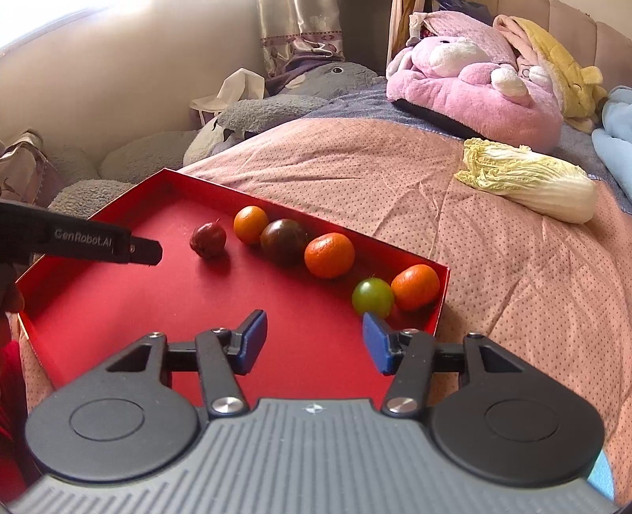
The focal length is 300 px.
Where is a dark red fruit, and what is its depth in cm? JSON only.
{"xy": [208, 240], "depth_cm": 24.3}
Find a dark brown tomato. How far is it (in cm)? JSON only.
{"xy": [283, 241], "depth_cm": 24.1}
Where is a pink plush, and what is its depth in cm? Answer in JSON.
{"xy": [474, 83], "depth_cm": 39.8}
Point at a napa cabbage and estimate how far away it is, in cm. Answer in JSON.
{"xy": [529, 186], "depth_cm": 29.2}
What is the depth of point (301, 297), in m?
0.23
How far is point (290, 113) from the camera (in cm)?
80.1
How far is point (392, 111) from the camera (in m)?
0.53
